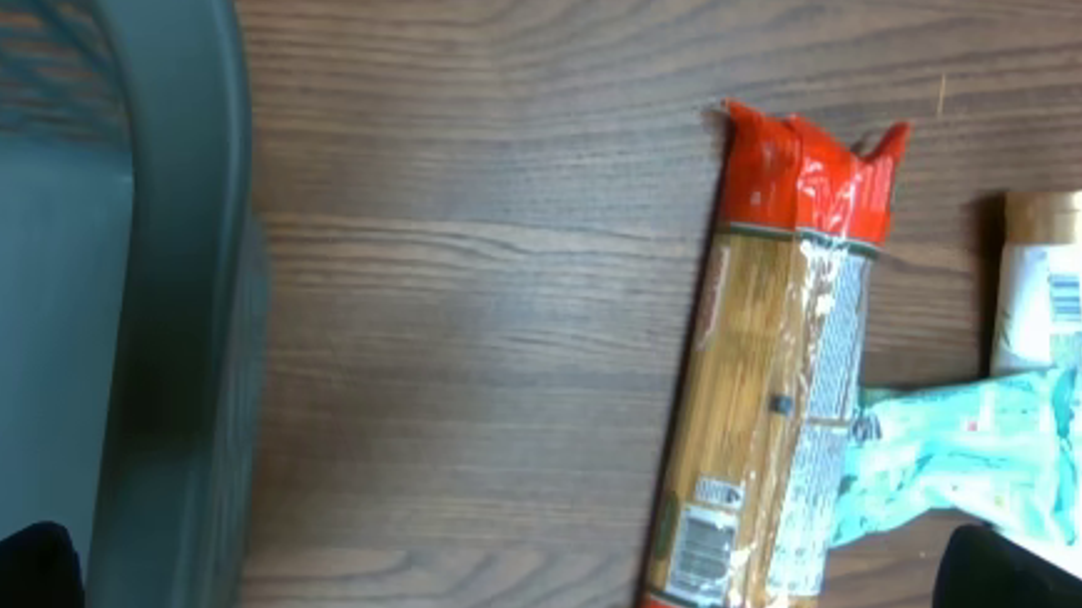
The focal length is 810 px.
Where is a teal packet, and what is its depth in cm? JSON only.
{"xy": [966, 444], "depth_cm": 38.7}
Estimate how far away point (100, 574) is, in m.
0.120
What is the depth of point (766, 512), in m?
0.370
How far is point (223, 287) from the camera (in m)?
0.115
